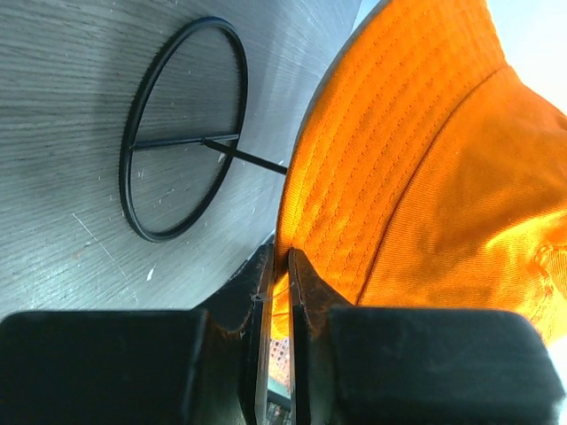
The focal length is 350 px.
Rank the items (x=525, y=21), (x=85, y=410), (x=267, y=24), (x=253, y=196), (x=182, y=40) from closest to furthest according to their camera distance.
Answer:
(x=85, y=410)
(x=182, y=40)
(x=267, y=24)
(x=253, y=196)
(x=525, y=21)

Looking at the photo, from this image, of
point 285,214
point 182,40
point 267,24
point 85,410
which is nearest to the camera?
point 85,410

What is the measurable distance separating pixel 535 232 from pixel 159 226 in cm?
20.3

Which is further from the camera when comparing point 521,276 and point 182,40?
point 182,40

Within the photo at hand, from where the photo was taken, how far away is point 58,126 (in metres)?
0.12

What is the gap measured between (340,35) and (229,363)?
640 millimetres

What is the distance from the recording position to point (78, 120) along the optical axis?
13.1cm

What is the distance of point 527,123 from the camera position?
148 millimetres

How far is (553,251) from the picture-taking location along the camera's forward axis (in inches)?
5.83

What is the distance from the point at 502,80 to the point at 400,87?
0.05 m

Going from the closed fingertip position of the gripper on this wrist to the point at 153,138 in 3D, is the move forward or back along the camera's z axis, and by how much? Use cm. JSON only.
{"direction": "forward", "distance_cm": 3.3}

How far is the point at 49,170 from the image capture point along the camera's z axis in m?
0.13

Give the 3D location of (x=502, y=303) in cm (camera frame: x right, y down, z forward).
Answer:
(9.6, 3.9, 15.0)

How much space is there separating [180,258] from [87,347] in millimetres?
255

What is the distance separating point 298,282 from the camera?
0.340 ft

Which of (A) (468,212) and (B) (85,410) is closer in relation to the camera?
(B) (85,410)

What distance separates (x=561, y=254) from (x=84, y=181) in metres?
0.21

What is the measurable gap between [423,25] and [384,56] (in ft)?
0.07

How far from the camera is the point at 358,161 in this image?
0.14 m

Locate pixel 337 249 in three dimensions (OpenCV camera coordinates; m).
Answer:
(0.022, 0.014, 0.140)

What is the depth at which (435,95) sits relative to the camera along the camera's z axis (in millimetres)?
141

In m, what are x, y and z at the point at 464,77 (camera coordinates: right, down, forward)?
(0.076, -0.057, 0.144)

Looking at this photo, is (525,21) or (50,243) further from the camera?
(525,21)

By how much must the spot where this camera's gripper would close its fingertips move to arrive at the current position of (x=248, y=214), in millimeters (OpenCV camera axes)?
(-43, -16, 293)

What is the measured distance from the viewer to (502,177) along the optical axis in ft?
0.47

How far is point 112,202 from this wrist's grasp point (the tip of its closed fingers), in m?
0.09

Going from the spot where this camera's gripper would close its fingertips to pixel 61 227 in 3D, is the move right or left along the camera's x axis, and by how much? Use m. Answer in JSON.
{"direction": "left", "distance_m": 0.090}
